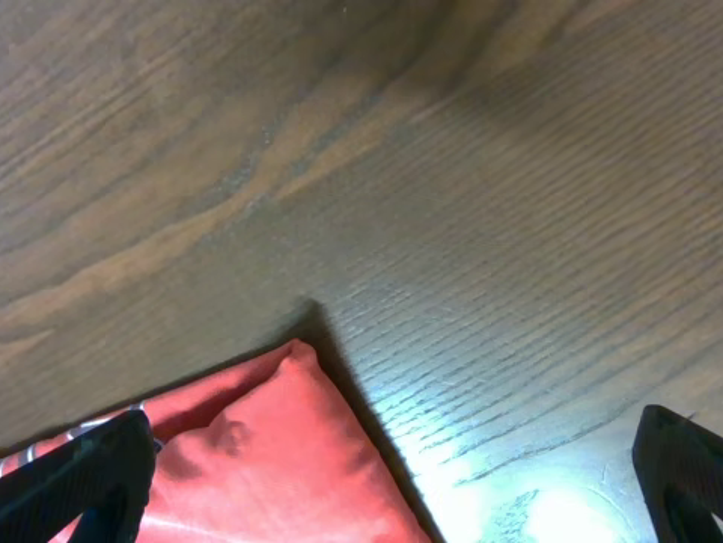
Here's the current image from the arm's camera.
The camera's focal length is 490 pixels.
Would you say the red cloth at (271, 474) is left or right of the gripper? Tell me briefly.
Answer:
Left for the red cloth.
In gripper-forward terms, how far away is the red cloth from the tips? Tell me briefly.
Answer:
Approx. 4.0 in.
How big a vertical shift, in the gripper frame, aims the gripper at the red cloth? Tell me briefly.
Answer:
4.7 in down in the tool frame.
